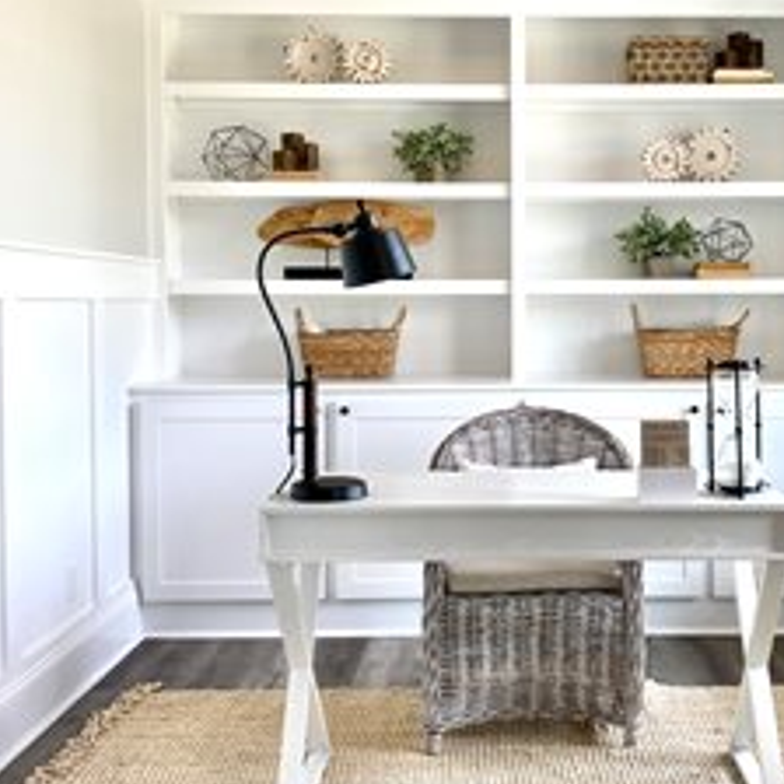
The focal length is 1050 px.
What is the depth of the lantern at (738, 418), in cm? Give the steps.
Endpoints: (732, 358), (735, 495)
Actual size ≈ 33.5 cm
Size in the image = √((735 - 732)² + (495 - 358)²) = 137 px
Distance = focal length × actual size / size in the image = 1050 × 33.5 / 137 = 256.8 cm
